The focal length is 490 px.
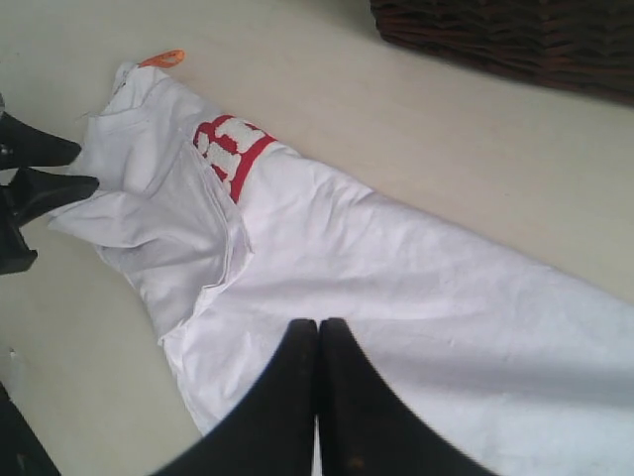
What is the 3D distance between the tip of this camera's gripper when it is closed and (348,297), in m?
0.24

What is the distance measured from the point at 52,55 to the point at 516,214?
62.6cm

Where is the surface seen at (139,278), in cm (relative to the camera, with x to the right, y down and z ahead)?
(-16.4, 5.5, 45.8)

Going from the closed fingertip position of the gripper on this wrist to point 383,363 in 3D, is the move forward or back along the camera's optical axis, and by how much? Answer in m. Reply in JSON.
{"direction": "forward", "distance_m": 0.209}

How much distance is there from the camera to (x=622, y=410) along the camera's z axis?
0.27m

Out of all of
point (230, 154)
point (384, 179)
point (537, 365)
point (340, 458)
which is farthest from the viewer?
point (230, 154)

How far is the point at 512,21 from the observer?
0.31 metres

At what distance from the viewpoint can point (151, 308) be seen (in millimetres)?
440

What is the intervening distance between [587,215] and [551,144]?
0.06m

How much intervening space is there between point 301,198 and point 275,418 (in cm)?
33.5

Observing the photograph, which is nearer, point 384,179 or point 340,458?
point 340,458

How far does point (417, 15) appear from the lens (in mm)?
368

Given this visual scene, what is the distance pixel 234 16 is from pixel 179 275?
28.4 centimetres

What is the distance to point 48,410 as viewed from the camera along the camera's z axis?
45.8 centimetres

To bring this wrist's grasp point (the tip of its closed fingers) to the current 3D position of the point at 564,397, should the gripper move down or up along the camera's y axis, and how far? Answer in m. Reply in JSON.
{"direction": "down", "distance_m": 0.068}

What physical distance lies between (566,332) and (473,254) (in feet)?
0.23

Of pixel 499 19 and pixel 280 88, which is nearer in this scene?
pixel 499 19

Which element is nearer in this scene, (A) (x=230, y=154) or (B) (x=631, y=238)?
(B) (x=631, y=238)

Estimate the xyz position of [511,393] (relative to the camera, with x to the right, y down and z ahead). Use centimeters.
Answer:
(11.6, 10.3, 29.1)

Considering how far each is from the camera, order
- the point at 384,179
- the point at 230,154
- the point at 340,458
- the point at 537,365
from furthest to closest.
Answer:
1. the point at 230,154
2. the point at 384,179
3. the point at 537,365
4. the point at 340,458

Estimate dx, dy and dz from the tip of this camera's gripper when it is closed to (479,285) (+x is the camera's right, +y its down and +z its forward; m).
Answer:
(0.106, 0.010, 0.200)

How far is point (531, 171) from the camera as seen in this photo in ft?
1.10

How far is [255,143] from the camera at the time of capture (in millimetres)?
446

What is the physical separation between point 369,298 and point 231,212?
0.15 meters

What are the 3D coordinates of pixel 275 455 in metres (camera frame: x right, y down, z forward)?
(-0.005, 0.031, 0.064)

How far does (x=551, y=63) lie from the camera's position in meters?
0.32

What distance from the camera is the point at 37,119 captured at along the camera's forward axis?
625 mm
